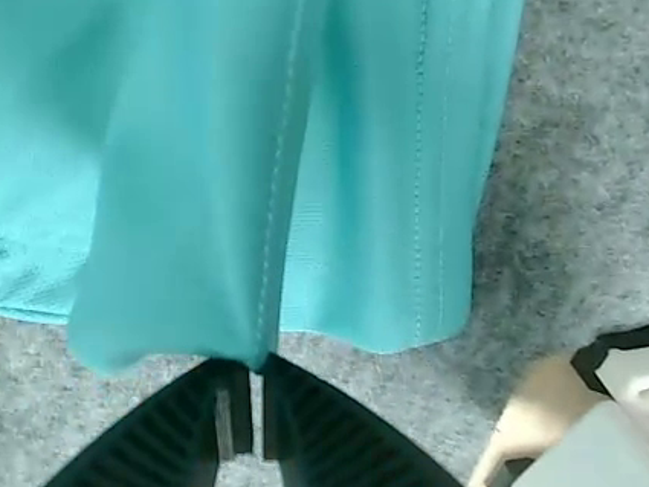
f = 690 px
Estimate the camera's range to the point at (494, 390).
Looks like 21.8 cm.
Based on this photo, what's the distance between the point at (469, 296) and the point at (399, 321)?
Looks like 2.1 cm.
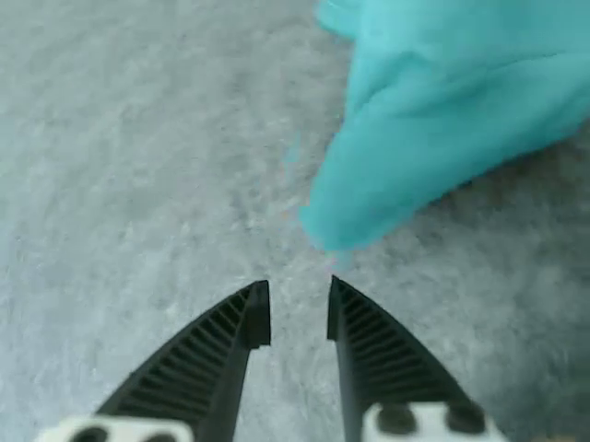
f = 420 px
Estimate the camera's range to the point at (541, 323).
Looks like 18.3 cm.
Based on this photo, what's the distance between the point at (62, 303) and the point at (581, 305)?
Looks like 28.2 cm.
